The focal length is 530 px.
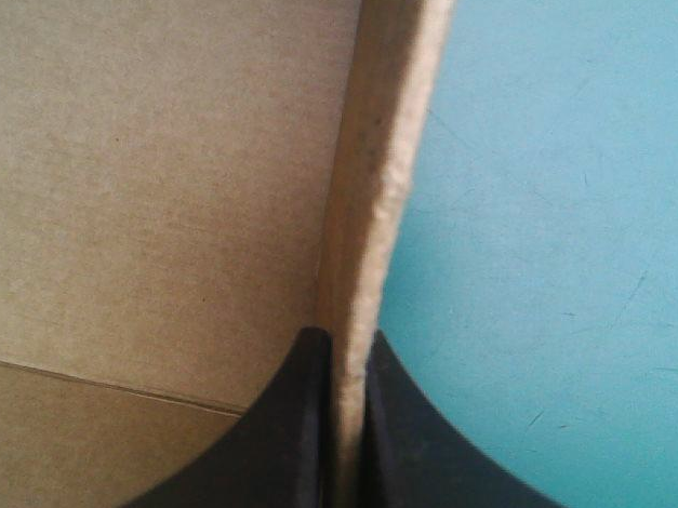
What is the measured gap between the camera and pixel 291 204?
0.19 metres

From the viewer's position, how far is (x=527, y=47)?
0.797ft

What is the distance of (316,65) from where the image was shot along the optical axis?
0.588 ft

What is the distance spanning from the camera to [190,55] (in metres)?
0.18

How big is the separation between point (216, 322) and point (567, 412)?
0.576 feet

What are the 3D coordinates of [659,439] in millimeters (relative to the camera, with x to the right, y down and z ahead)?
(152, 88, 262)

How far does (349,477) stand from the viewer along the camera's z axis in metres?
0.10

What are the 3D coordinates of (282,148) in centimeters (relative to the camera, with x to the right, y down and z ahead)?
(-2.0, -3.7, 18.5)

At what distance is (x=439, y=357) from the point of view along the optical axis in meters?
0.27

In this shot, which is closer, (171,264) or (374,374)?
(374,374)

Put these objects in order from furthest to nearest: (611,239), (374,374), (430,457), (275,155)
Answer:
(611,239) → (275,155) → (374,374) → (430,457)

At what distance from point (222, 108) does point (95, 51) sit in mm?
46

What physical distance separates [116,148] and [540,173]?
184mm

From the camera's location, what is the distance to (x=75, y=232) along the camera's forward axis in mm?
191

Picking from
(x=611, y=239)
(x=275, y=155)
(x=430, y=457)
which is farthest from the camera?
(x=611, y=239)

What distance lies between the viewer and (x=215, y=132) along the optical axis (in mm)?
184

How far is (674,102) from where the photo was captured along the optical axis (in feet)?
0.79

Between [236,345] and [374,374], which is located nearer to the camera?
[374,374]

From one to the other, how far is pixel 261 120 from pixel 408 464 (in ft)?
0.46

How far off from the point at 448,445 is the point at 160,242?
0.470 ft

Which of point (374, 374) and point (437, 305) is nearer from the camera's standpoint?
point (374, 374)

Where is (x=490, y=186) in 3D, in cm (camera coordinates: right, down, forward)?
(7.2, -3.2, 25.3)

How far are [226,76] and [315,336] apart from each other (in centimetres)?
10.8
